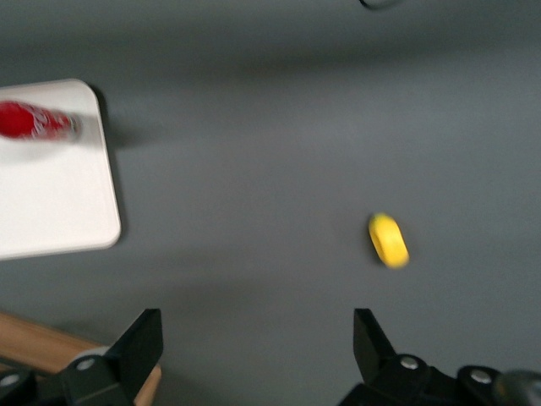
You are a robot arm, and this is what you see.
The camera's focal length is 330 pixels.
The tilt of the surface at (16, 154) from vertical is 90°.
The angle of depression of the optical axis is 82°.
